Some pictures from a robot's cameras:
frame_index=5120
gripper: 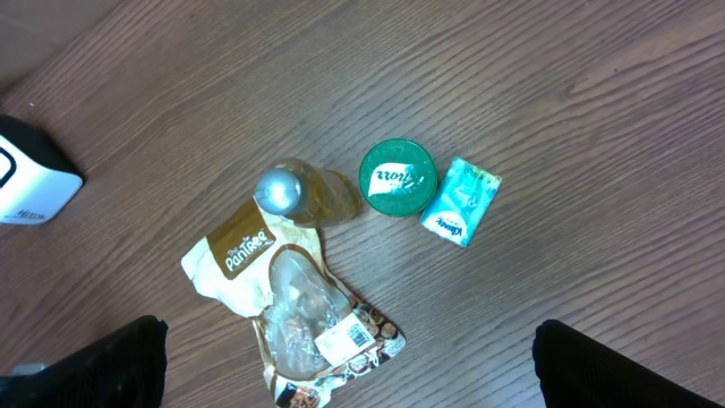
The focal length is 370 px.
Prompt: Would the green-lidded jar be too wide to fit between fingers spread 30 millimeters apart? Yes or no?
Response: Yes.

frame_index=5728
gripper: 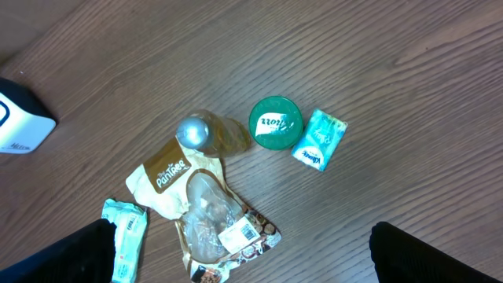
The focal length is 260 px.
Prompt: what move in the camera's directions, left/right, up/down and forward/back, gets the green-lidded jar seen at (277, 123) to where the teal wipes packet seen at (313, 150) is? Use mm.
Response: Right by 56 millimeters, down by 34 millimeters, forward by 53 millimeters.

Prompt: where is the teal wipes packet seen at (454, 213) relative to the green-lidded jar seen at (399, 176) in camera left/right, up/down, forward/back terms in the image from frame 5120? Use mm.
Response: Right by 59 millimeters, down by 32 millimeters, forward by 52 millimeters.

